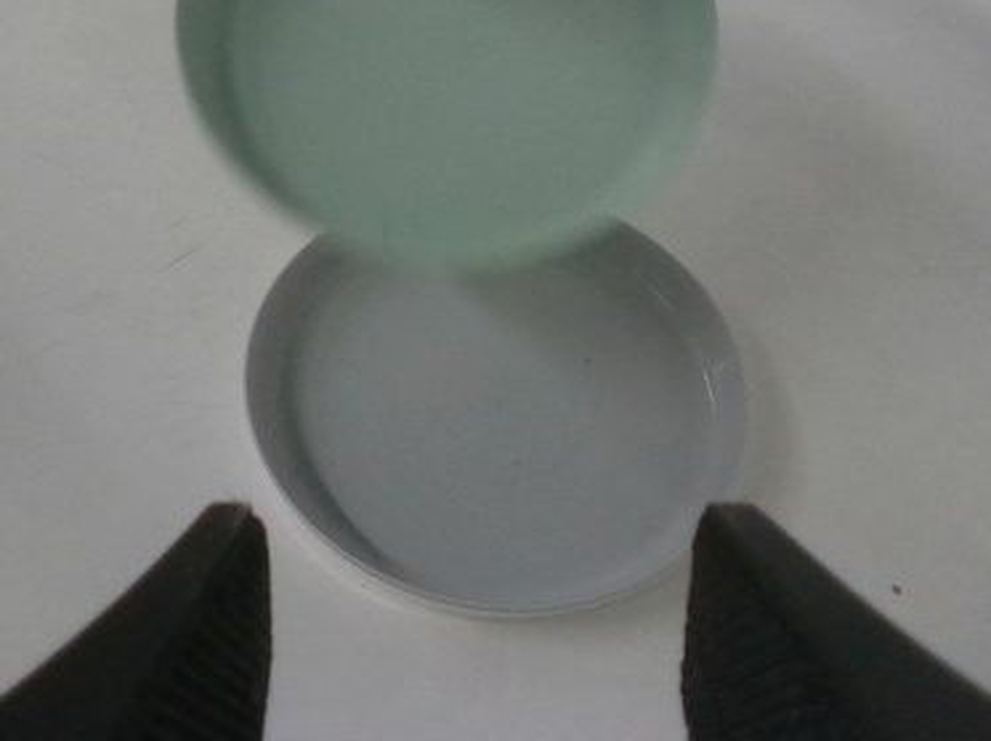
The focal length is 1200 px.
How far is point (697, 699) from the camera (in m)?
0.117
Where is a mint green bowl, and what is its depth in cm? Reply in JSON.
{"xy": [452, 38], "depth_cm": 43.5}
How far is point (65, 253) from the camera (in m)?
0.505
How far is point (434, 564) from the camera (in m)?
0.414
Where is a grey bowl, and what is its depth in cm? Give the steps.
Pixel: (492, 436)
Endpoints: (254, 431), (748, 417)
Apparent span = √((748 − 254)² + (431 − 417)²) = 494 px
True span ≈ 18.2 cm
Distance = focal length × true span ÷ apparent span = 1200 × 18.2 ÷ 494 = 44.2 cm
